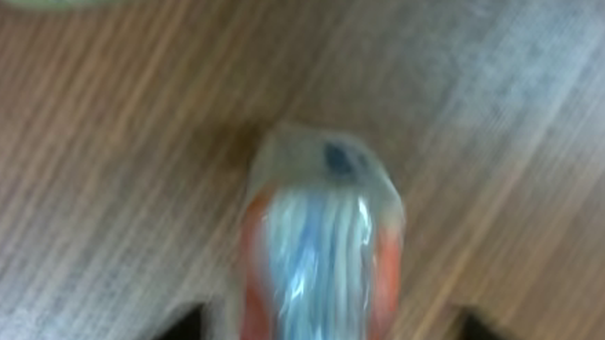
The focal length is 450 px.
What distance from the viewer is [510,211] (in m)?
0.16

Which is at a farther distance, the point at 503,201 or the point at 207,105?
the point at 503,201

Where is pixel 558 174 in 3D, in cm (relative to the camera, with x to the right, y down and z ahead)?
(9.8, 0.2, 16.4)

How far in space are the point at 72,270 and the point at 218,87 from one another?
70 millimetres

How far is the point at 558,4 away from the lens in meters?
0.15

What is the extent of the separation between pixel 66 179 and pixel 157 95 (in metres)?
0.04

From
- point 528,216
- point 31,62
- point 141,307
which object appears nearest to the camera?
point 31,62

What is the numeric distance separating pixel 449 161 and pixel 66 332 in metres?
0.14

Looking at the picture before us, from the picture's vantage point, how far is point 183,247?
14.4 cm

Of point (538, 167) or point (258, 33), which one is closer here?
point (258, 33)

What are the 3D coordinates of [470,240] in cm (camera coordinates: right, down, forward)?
(6.3, 2.6, 16.3)

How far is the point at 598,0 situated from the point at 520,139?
57mm

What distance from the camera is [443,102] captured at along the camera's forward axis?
0.15m

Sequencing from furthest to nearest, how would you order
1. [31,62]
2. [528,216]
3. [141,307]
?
1. [528,216]
2. [141,307]
3. [31,62]

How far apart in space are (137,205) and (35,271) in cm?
3.4

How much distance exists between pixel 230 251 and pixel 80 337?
0.05 meters

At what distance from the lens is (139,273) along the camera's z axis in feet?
0.47

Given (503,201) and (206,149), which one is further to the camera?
(503,201)

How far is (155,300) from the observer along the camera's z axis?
0.14 m

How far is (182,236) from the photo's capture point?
143 mm

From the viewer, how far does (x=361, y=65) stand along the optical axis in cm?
14.0

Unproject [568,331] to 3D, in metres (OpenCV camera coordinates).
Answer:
(0.113, 0.069, 0.183)

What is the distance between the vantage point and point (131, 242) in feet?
0.46
